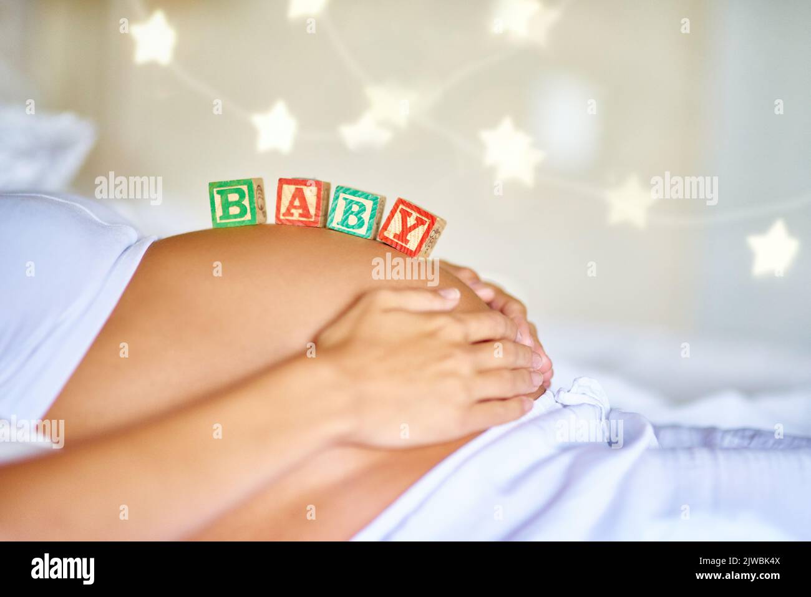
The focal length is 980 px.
In three-dimensional space, how far apart are the surface at (91,331) and the surface at (348,362)? A rough figure will do. Reply in plain English. -> Estimated: 16cm.
In three-dimensional space, how far apart are the wooden alphabet block at (411,229) and the green wooden block at (355,212)? A rough figure will do. Reply in plain English. -> Estimated: 4cm.
In three-dimensional space, how far apart are the surface at (438,305) and the surface at (451,445)? A rough figure will do. Reply in plain English. -> Estimated: 9cm.
